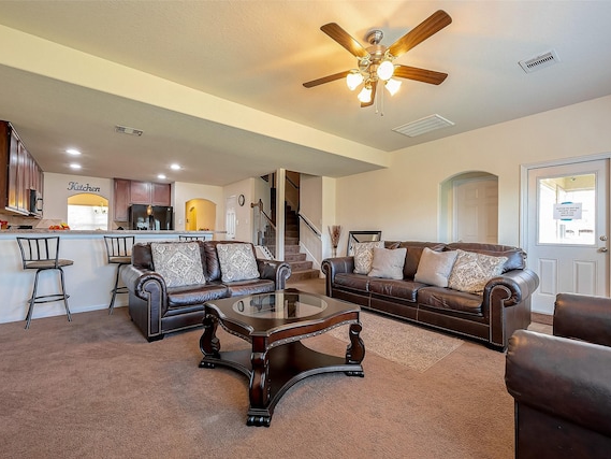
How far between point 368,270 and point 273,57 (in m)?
2.93

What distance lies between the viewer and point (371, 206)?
5.88 meters

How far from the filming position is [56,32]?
225 cm

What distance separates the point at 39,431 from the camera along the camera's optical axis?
155cm

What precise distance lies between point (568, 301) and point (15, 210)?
592 cm

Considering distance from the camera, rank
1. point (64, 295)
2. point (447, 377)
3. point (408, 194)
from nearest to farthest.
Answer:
point (447, 377) < point (64, 295) < point (408, 194)

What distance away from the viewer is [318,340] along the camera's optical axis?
9.27 feet

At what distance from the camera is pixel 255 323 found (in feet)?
6.07

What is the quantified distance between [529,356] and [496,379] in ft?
4.65

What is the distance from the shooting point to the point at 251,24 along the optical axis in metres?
2.15

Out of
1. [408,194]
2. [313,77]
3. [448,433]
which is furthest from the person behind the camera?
[408,194]

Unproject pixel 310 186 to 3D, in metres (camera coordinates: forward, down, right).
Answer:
(7.06, -1.06, 0.13)

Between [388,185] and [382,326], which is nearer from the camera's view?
[382,326]

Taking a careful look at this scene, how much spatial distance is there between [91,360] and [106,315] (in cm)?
147

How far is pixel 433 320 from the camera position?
312 cm

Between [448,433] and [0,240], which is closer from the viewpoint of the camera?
[448,433]

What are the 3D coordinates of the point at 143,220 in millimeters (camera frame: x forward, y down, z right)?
(7524, -229, -4249)

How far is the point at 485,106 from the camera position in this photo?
3.52m

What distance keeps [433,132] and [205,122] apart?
3.31m

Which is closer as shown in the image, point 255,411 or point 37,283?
point 255,411

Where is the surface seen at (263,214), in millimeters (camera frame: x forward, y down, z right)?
(7525, -398, -1098)

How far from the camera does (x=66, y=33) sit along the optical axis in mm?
2265

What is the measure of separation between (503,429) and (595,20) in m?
2.88
